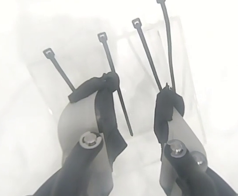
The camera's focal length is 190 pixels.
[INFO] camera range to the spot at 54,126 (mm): 176
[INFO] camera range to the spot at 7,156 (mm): 181
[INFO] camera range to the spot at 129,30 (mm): 156
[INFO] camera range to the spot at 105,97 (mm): 120
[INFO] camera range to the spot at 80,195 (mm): 73
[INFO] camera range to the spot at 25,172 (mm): 187
